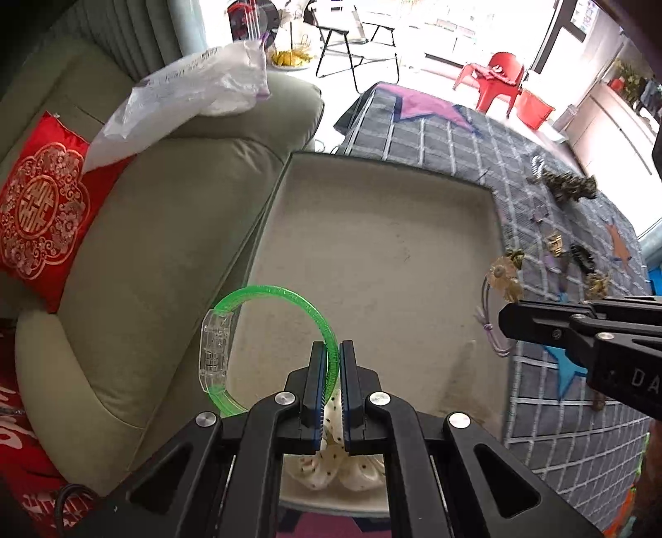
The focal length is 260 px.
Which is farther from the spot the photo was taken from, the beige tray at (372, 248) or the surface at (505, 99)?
The surface at (505, 99)
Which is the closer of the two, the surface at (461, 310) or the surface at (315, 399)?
The surface at (315, 399)
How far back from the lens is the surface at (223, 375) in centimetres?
About 12.8 centimetres
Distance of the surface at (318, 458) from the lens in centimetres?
About 13.4 centimetres
